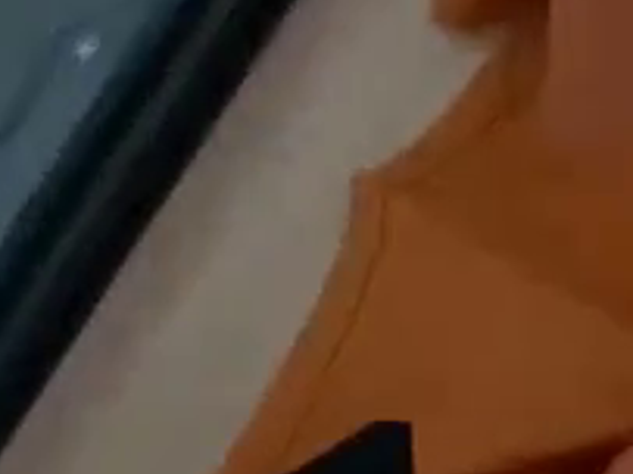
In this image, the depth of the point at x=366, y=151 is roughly 256 millimetres.
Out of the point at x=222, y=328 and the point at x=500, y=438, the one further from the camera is the point at x=222, y=328.
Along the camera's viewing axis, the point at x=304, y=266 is 256 millimetres out.
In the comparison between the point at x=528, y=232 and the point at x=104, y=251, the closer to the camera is the point at x=528, y=232.
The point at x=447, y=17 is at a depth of 249 millimetres.
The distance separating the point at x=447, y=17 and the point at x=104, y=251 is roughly 104 millimetres.
